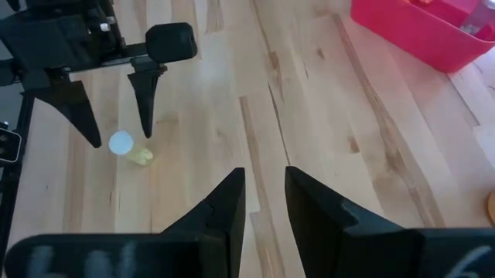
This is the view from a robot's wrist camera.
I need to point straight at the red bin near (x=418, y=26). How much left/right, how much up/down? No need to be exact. 20 cm right and 8 cm up
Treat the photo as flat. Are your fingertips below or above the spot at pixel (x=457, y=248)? above
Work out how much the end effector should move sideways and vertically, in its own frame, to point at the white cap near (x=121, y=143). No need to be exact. 15 cm left and 5 cm down
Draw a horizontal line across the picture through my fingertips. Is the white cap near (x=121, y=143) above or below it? above
